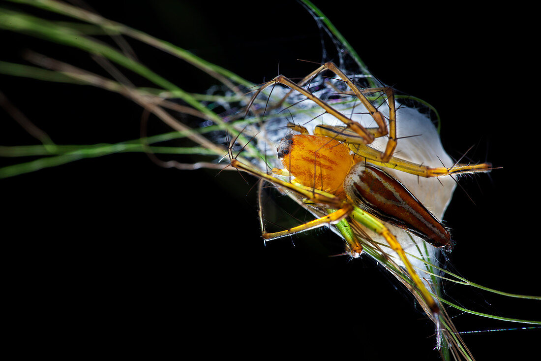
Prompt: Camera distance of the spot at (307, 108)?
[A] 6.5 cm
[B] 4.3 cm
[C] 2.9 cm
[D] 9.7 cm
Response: [C]

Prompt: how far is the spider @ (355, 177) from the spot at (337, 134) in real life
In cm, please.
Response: 0.3 cm.

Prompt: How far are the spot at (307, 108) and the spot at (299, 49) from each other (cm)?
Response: 0.4 cm.

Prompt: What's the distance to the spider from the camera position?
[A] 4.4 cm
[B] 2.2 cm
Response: [B]

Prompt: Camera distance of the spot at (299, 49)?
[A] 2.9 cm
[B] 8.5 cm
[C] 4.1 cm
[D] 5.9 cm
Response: [A]

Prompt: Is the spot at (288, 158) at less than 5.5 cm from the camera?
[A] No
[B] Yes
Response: [B]

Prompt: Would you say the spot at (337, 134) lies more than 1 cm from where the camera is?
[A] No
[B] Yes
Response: [B]

